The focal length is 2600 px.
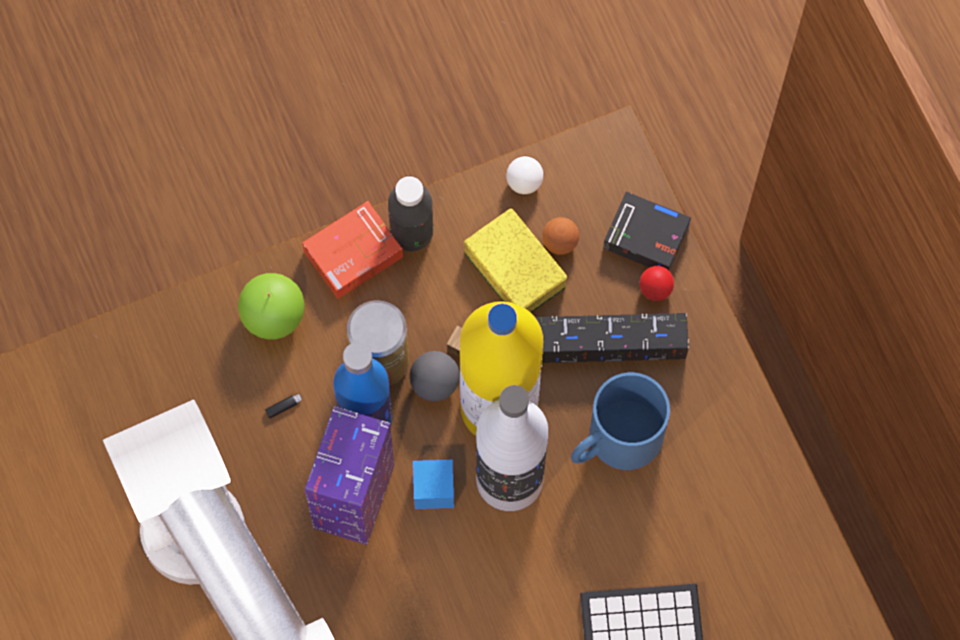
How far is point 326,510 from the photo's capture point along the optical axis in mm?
2819

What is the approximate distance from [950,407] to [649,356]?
1.340ft

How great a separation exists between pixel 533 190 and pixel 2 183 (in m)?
1.097

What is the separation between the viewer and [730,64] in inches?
152.94

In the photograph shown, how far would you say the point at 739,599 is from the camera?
2.894 meters

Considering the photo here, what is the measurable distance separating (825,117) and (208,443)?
1.023 m

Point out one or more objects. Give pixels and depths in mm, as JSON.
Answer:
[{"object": "can", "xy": [382, 336], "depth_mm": 2864}]

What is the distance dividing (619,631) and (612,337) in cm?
33.4

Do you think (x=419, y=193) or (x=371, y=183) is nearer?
(x=419, y=193)

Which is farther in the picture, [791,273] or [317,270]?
[791,273]

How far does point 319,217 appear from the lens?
12.474 feet

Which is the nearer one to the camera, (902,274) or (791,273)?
(902,274)

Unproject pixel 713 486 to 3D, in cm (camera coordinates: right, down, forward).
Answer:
(26.3, 18.8, 293.7)

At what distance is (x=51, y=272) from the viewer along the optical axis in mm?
3773

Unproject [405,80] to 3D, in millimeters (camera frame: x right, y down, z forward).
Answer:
(-111, -356, 3874)

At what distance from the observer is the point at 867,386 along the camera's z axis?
344.5 centimetres

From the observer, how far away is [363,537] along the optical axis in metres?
2.883

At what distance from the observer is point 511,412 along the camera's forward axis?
2.649m
